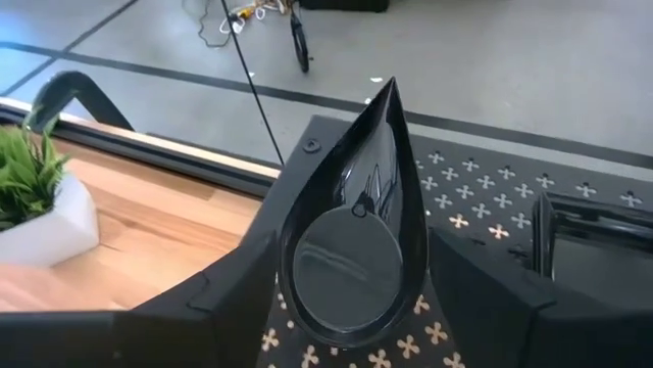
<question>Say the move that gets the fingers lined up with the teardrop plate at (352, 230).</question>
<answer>left 1 millimetre, then up 4 millimetres</answer>
